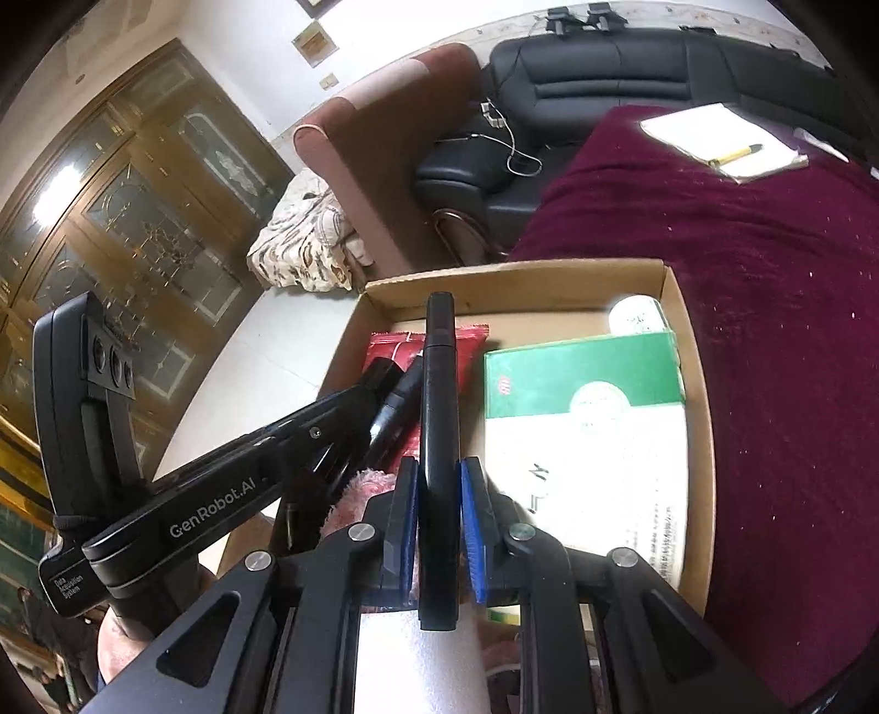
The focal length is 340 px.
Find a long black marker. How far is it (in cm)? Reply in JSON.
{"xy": [440, 384], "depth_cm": 13.3}
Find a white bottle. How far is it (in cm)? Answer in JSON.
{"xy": [637, 316], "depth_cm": 14.2}
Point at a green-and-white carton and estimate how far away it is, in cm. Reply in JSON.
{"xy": [588, 417], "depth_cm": 9.7}
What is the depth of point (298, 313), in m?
2.03
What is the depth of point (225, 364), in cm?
224.2
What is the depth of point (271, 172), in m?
2.29
